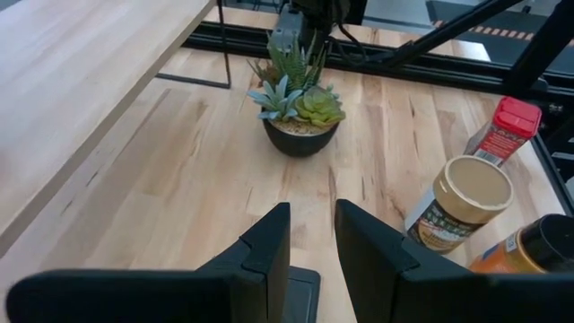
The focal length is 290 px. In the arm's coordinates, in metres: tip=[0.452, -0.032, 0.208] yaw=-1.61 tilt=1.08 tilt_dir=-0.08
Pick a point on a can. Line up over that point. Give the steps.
Can: at (469, 196)
Going straight down, the gripper lands at: (291, 312)
Gap right in the image ≈ 0.159 m
Gap up in the image ≈ 0.093 m
Image right, in the arm's axes = (cos(yaw), sin(yaw)) = (cos(-1.61), sin(-1.61)) = (-0.039, -0.999)
Image up, in the arm's axes = (-sin(yaw), cos(yaw)) = (0.999, -0.039)
Move = gap right × image right + gap up × image up = 0.159 × (-0.039, -0.999) + 0.093 × (0.999, -0.039) = (0.087, -0.162) m
Goal = tip + move = (0.452, -0.032) + (0.087, -0.162) = (0.539, -0.194) m
Distance to move = √(0.087² + (-0.162)²) = 0.184 m
Lined up before the move (within 0.02 m)? 0.184 ≥ 0.02, so no
